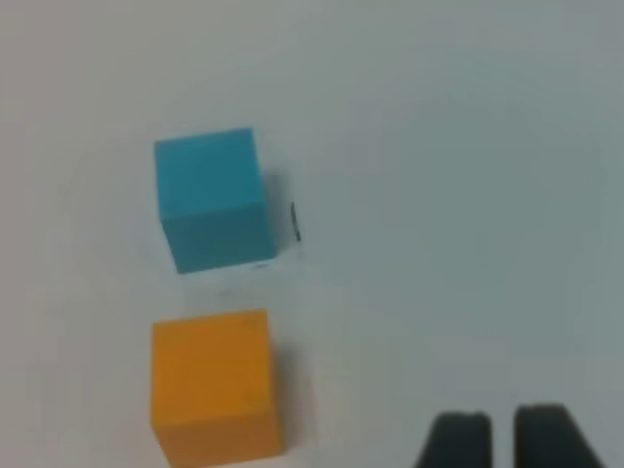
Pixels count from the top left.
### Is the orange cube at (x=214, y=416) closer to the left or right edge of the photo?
Left.

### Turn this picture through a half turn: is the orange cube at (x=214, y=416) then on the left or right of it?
Right.

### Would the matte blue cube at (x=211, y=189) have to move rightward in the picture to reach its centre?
Yes.

